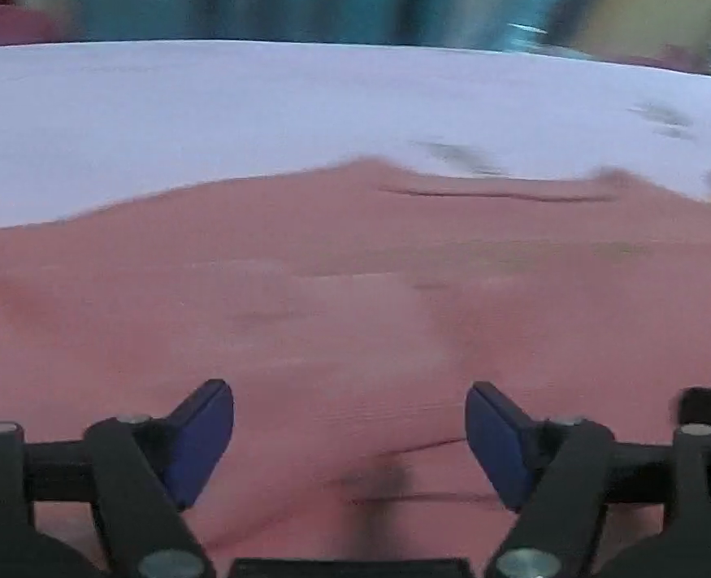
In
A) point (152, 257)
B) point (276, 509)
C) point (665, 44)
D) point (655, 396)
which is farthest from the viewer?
point (665, 44)

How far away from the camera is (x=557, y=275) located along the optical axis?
0.289 metres

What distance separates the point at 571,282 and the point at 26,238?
0.265 metres

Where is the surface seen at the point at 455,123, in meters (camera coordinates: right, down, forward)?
(0.069, -0.114, 0.405)

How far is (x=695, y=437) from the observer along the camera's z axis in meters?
0.092

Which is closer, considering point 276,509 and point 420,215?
point 276,509

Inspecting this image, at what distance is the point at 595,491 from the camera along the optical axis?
80mm

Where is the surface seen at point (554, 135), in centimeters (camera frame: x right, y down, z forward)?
(14.4, -10.9, 41.1)

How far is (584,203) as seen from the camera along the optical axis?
0.346 meters

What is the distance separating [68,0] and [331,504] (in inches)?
53.34

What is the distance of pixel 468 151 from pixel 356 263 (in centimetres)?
14.5

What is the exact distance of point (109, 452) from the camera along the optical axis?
0.092 meters

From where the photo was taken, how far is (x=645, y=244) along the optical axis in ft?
1.050

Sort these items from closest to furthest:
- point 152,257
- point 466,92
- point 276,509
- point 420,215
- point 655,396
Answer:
point 276,509
point 655,396
point 152,257
point 420,215
point 466,92

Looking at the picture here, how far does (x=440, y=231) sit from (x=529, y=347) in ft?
0.276

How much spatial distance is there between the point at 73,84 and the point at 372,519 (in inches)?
14.66

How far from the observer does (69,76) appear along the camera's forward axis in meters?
0.400

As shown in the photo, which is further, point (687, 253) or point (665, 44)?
point (665, 44)

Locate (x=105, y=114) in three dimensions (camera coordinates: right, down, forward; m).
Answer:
(-0.166, -0.114, 0.365)

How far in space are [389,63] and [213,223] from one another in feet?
0.824

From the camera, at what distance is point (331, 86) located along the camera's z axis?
427 millimetres

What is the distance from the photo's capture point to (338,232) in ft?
0.977

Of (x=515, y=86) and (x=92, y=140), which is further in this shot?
(x=515, y=86)
